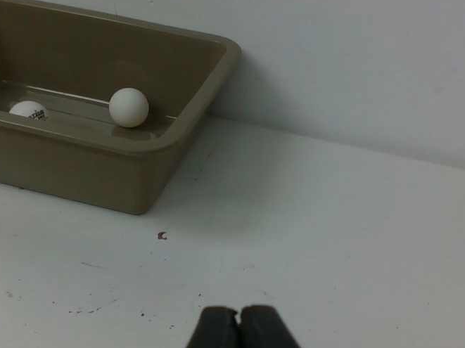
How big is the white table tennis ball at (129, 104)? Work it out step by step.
True span ≈ 3.9 cm
Edges: (129, 88), (129, 127)
Span in the image = 127 - 88 = 39 px
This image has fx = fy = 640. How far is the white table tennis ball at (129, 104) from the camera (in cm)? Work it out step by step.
Distance from the camera = focal length × true span / span in the image = 640 × 3.9 / 39 = 64.0 cm
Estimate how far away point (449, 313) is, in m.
0.478
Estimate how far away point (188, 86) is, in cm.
66.0
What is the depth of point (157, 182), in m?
0.527
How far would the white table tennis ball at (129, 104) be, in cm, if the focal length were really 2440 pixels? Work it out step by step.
Distance from the camera = focal length × true span / span in the image = 2440 × 3.9 / 39 = 244.0 cm
